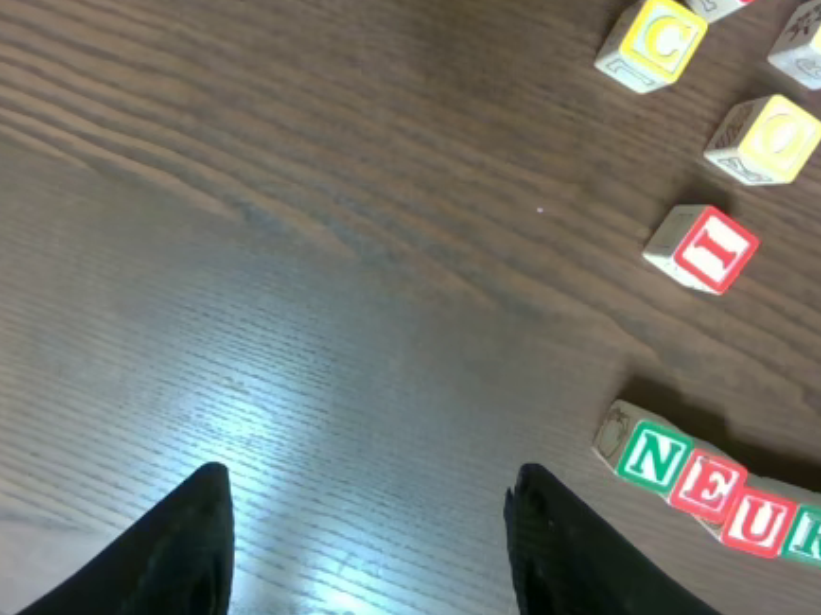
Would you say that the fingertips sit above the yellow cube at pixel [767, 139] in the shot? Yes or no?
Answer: No.
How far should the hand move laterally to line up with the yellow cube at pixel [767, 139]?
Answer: Roughly 17.8 cm right for the yellow cube at pixel [767, 139].
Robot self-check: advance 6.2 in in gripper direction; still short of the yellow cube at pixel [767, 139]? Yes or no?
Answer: yes
